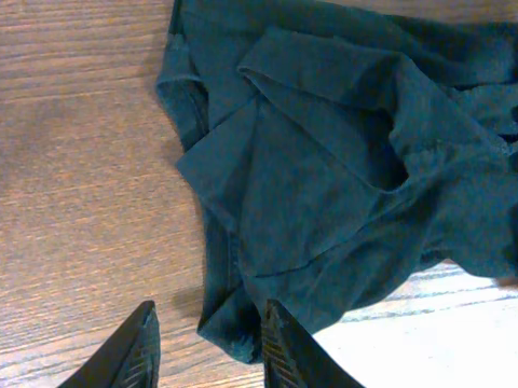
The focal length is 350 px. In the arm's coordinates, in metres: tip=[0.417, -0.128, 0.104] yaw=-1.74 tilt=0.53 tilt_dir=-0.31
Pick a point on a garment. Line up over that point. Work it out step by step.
Garment: at (365, 119)
Going straight down, the gripper lands at: (195, 265)
Error right in the picture ≈ 0.097 m
Error up in the picture ≈ 0.087 m
Picture right, in the arm's axes = (cos(yaw), sin(yaw)) = (cos(-1.74), sin(-1.74)) = (-0.168, -0.986)
Picture up, in the arm's axes = (-sin(yaw), cos(yaw)) = (0.986, -0.168)
Move = error right × picture right + error up × picture up = 0.097 × (-0.168, -0.986) + 0.087 × (0.986, -0.168) = (0.069, -0.110) m
New position = tip + move = (0.417, -0.128) + (0.069, -0.110) = (0.486, -0.238) m
Distance to move = √(0.069² + (-0.110)²) = 0.130 m
Lined up before the move (within 0.02 m)? 0.130 ≥ 0.02, so no
